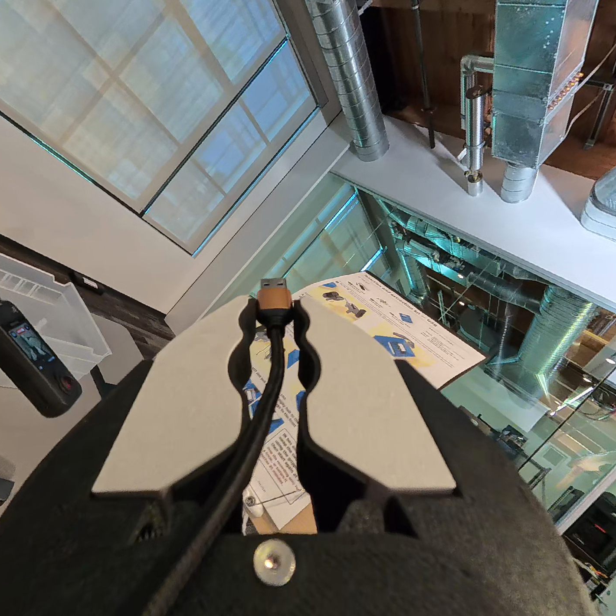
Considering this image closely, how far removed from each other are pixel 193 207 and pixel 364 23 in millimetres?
2169

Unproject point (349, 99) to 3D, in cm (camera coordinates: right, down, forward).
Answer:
(32.0, -175.1, 304.4)

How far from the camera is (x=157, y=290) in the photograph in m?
3.54

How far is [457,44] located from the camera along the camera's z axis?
2932 millimetres

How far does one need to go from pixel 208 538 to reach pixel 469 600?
37 mm

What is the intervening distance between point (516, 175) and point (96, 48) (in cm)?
301.2

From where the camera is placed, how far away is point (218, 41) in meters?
2.76

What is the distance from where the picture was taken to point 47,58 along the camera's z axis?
6.988 ft

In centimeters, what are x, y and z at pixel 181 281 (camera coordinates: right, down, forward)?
(-139.6, -28.6, 368.5)

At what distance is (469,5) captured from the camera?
7.516ft

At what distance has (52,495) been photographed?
0.190 ft

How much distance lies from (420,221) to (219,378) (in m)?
4.25

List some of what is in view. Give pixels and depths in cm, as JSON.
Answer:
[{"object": "plug", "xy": [273, 299], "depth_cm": 13.8}, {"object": "printed sheet", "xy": [404, 326], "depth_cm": 60.9}]

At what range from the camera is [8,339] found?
0.27 m

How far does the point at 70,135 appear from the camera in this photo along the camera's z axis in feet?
7.89
